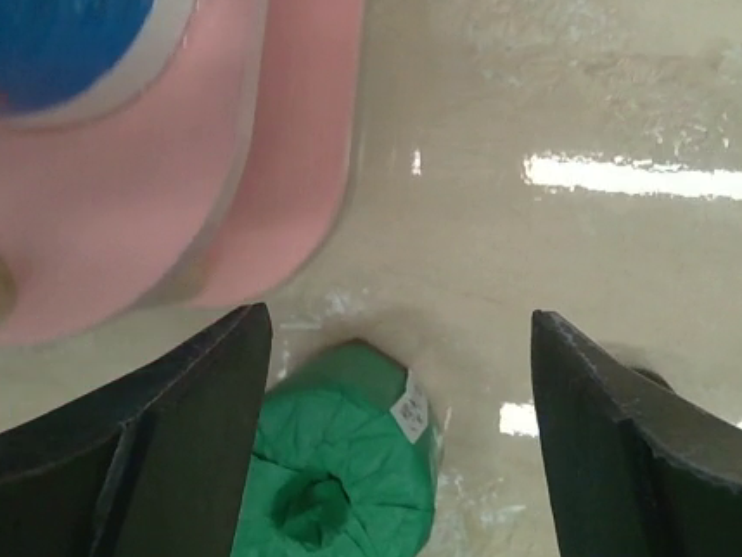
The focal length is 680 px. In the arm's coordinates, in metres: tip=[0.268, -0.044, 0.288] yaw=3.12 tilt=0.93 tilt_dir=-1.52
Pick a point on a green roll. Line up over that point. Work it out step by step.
Green roll: pixel (338, 514)
Where the gripper would land: (457, 289)
Gap right in the picture: about -0.050 m
Gap up in the picture: about -0.102 m
Picture right, in the arm's axes = (cos(yaw), sin(yaw)) = (cos(3.12), sin(3.12)) = (-1.000, 0.022)
Picture up, in the arm's axes = (-sin(yaw), cos(yaw)) = (-0.022, -1.000)
Move = gap right * picture right + gap up * picture up = -0.050 * (-1.000, 0.022) + (-0.102) * (-0.022, -1.000) = (0.052, 0.101) m
Goal = tip + move = (0.268, -0.044) + (0.052, 0.101) = (0.320, 0.057) m
Distance to move = sqrt(0.052^2 + 0.101^2) = 0.114 m
Already lined up (within 0.02 m)? 0.114 >= 0.02, so no
